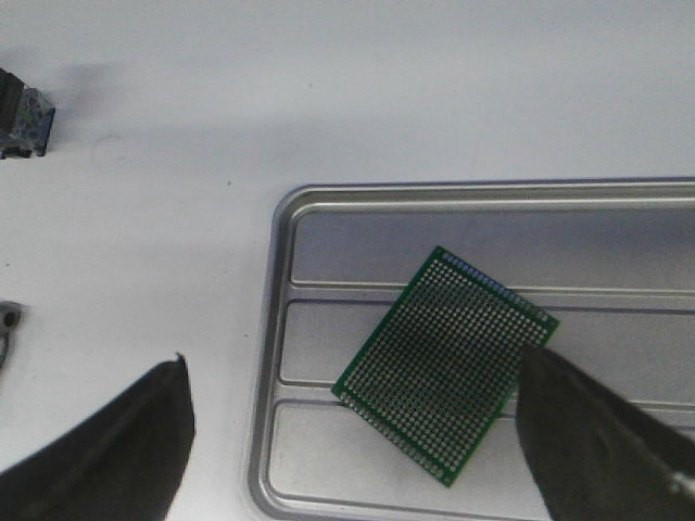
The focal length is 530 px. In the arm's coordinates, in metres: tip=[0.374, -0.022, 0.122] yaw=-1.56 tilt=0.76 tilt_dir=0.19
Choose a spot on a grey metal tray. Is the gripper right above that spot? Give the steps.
Grey metal tray: at (597, 252)
Going straight down, the gripper lands at: (404, 428)
Offset right in the image ≈ 0.086 m
Offset up in the image ≈ 0.070 m
Image right, in the arm's axes = (cos(yaw), sin(yaw)) = (cos(-1.56), sin(-1.56)) = (0.011, -1.000)
Image up, in the arm's axes = (-sin(yaw), cos(yaw)) = (1.000, 0.011)
Move = offset right × image right + offset up × image up = 0.086 × (0.011, -1.000) + 0.070 × (1.000, 0.011) = (0.071, -0.085) m
New position = tip + move = (0.374, -0.022) + (0.071, -0.085) = (0.445, -0.107) m
Length of the move = √(0.071² + (-0.085)²) = 0.111 m
Lined up (within 0.02 m)? 0.111 ≥ 0.02, so no
